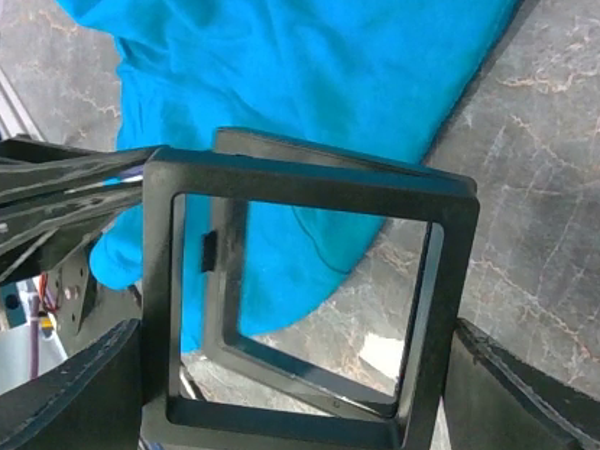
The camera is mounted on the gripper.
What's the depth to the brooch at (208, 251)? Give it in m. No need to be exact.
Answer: 0.18 meters.
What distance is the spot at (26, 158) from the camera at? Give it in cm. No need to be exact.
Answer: 23 centimeters.
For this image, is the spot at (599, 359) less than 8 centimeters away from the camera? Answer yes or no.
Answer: No.
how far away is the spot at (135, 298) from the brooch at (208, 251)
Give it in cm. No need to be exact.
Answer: 22 centimeters.
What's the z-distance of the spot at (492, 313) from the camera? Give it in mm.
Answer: 182 millimeters.
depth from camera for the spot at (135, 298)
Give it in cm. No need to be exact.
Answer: 38 centimeters.
